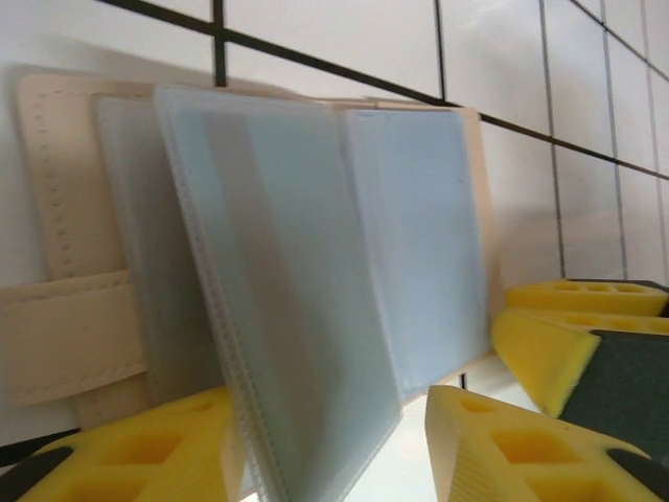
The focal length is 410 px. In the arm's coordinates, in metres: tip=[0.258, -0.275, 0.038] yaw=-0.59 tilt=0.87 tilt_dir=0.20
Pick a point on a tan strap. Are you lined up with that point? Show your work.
Tan strap: at (68, 329)
Going straight down, the gripper lands at: (317, 397)
Offset right in the picture ≈ -0.050 m
Offset up in the picture ≈ 0.017 m
Picture right, in the arm's axes = (cos(yaw), sin(yaw)) = (cos(-0.59), sin(-0.59)) = (0.831, -0.556)
Picture up, in the arm's axes = (-sin(yaw), cos(yaw)) = (0.556, 0.831)
Move = offset right * picture right + offset up * picture up = -0.050 * (0.831, -0.556) + 0.017 * (0.556, 0.831) = (-0.032, 0.042) m
Target = tip + move = (0.258, -0.275) + (-0.032, 0.042) = (0.226, -0.233) m
Distance to move = sqrt((-0.032)^2 + 0.042^2) = 0.053 m
Lined up (within 0.02 m)? 0.053 >= 0.02, so no
